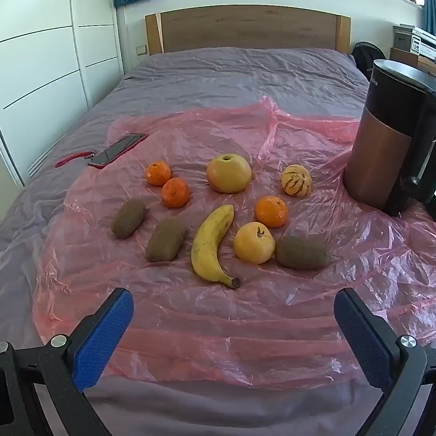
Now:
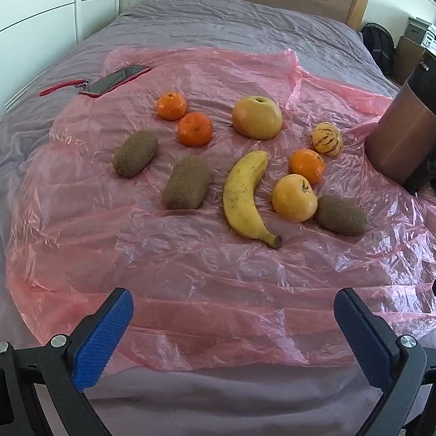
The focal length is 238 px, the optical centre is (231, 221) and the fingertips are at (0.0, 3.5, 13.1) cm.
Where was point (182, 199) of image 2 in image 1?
[157, 254]
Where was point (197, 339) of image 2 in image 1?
[158, 358]
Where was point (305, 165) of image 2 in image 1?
[265, 211]
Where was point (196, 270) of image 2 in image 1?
[163, 307]
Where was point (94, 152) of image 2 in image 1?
[97, 219]
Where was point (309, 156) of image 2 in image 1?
[269, 202]
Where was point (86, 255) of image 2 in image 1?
[89, 297]
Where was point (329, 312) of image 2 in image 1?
[276, 341]
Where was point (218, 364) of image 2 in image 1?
[174, 378]
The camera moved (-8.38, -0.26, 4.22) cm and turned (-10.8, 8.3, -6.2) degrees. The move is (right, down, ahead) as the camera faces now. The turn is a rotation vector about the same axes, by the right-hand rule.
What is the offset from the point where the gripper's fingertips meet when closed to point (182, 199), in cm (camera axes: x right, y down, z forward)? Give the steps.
In image 1: (157, 254)
Lens distortion: small
Without the rotation = (157, 254) rotated by (10.8, -8.3, 6.2) degrees = (117, 199)
Shift in x = 117 − 182 = -65 px
Pixels from centre = 117 − 231 = -114 px
Depth = (focal length × move right − pixels from centre × move ahead) / shift = (238 × (-8.38) − (-114) × 4.22) / (-65) = (-1994.44 − (-481.08)) / (-65) = -1513.36 / (-65) = 23.3 cm
Right of the camera = (x − centre x) × depth / focal length = (182 − 231) × 23.3 / 238 = -4.8 cm
Down from the camera = (y − centre y) × depth / focal length = (199 − 221) × 23.3 / 238 = -2.2 cm
Offset = (right, down, depth) − fingertips = (-4.8, -2.2, 23.3) − (0.0, 3.5, 13.1) = (-4.8, -5.7, 10.2) cm
Would closing now pinch that exact spot? no
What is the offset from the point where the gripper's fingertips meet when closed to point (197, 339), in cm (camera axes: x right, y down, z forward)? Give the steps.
In image 1: (158, 358)
Lens distortion: too large to triangulate
Depth ≈ 15.9 cm
Right of the camera ≈ -2.5 cm
Down from the camera ≈ 8.7 cm
Offset = (right, down, depth) − fingertips = (-2.5, 8.7, 15.9) − (0.0, 3.5, 13.1) = (-2.5, 5.2, 2.8) cm
Would closing now pinch that exact spot? no
